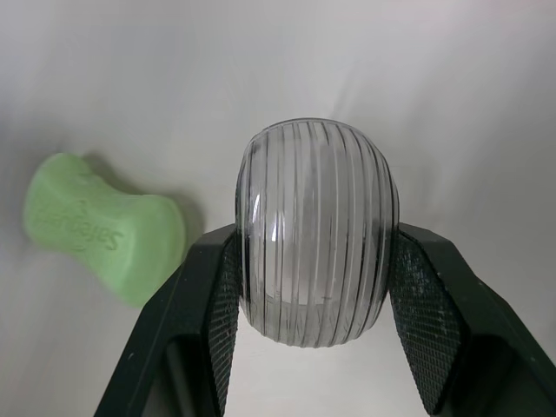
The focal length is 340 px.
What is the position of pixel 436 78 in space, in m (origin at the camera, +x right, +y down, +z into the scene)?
(0.054, -0.045, 0.115)

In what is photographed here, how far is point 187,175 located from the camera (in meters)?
0.15

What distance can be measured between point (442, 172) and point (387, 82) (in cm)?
3.8

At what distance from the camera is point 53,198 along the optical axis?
150 millimetres

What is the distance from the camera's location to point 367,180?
3.25 inches

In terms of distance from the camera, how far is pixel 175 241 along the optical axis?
0.14 meters

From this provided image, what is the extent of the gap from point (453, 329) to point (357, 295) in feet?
0.09

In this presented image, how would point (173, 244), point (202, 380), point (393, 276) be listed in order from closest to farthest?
1. point (202, 380)
2. point (393, 276)
3. point (173, 244)

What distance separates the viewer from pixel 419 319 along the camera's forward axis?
0.245 ft

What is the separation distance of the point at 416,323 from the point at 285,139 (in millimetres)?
54

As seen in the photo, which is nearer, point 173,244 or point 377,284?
point 377,284

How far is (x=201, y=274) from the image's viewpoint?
0.07m

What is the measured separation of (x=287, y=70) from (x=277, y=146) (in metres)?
0.06

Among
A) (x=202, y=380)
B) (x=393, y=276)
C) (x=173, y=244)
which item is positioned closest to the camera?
(x=202, y=380)

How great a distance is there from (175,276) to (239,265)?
22 millimetres

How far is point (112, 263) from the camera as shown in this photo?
141 mm

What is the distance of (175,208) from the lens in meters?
0.15

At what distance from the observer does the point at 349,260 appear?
0.08 m

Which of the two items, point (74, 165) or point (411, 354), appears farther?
point (74, 165)

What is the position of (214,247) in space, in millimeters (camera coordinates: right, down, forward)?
(-15, 9, 79)

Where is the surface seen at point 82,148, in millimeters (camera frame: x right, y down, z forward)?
(-104, -31, 177)

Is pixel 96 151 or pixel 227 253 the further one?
pixel 96 151

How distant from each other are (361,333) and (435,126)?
73 mm
